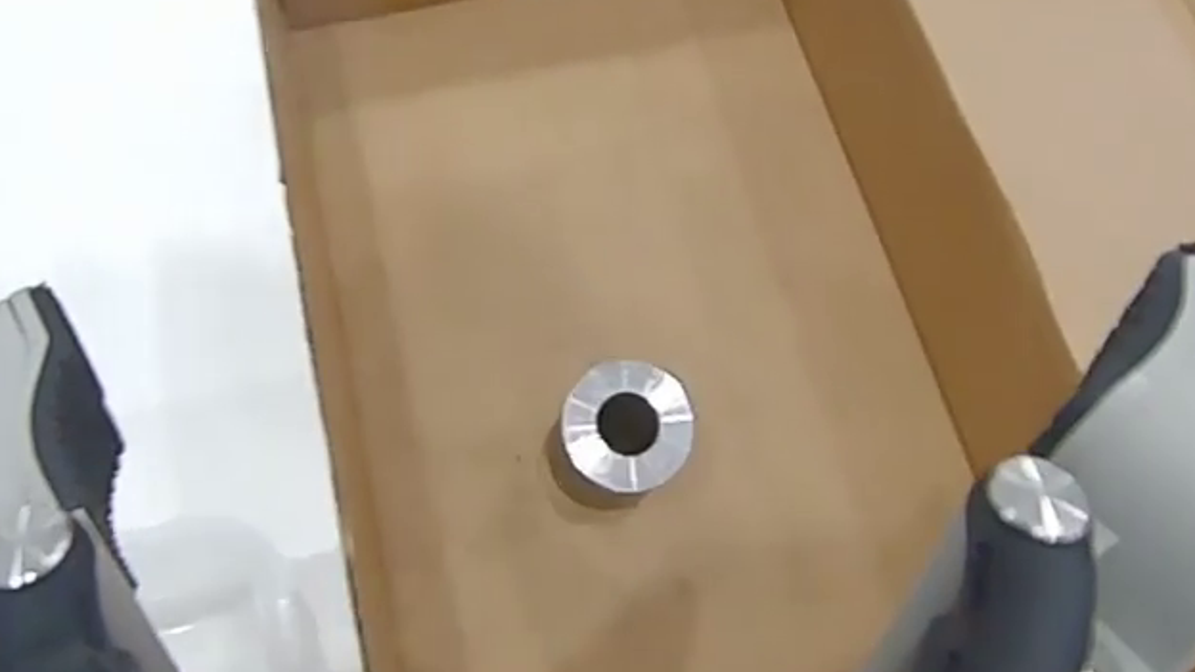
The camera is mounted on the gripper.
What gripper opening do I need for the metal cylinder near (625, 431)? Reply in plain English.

Roughly 0.039 meters.

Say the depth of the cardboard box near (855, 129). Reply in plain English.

I'd say 0.346 meters.

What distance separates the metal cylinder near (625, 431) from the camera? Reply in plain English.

It's roughly 0.260 meters from the lens.

